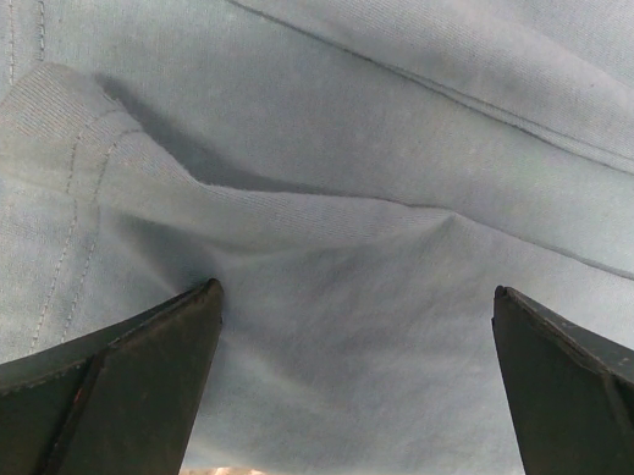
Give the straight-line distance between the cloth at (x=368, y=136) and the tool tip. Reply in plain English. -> The cloth at (x=368, y=136) lies roughly 5 cm from the fingertips.
